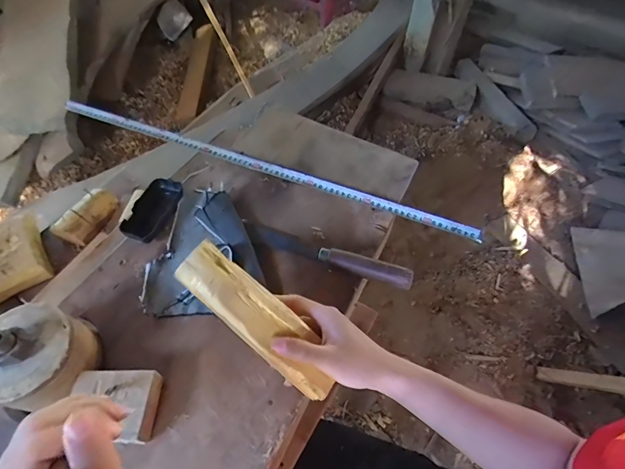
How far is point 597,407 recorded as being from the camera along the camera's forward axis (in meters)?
1.087

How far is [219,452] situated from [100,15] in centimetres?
206.8

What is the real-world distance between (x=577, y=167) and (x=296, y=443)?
5.795ft

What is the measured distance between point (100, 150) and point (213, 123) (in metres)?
0.555

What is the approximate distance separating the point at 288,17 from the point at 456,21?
104.0 centimetres

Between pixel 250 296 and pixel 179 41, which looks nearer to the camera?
pixel 250 296

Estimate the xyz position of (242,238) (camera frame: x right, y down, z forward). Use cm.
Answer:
(-10.0, 0.6, 51.5)

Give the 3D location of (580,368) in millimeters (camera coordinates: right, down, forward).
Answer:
(844, 423, 1126)

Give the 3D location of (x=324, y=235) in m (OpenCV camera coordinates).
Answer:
(0.019, 0.002, 0.536)

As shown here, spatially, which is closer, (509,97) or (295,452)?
(295,452)

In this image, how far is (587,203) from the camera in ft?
4.904

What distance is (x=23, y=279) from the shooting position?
56.3 cm

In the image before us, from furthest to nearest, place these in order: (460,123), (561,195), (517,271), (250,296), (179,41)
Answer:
(179,41) > (460,123) > (561,195) > (517,271) > (250,296)

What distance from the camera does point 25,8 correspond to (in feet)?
5.575

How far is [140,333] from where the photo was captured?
17.87 inches

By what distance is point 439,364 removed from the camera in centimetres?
114.3

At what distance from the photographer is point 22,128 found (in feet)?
4.404

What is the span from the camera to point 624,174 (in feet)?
4.935

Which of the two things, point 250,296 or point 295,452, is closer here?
point 250,296

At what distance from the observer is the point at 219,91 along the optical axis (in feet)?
6.134

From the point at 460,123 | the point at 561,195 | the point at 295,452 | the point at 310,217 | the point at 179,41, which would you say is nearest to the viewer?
the point at 295,452

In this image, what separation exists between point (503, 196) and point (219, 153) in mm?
1290

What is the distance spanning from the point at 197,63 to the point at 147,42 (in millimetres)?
280
